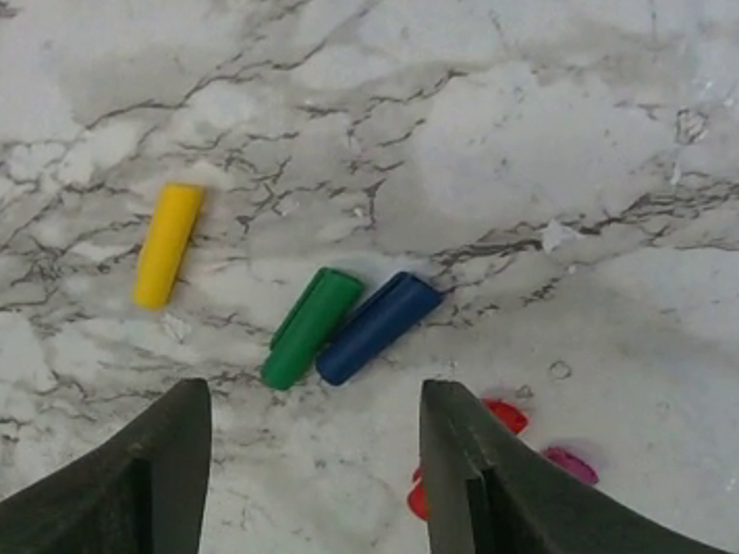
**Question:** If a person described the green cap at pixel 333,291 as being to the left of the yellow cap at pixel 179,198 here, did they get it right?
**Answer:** no

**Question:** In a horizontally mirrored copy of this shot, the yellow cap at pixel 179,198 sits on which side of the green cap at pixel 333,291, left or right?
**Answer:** right

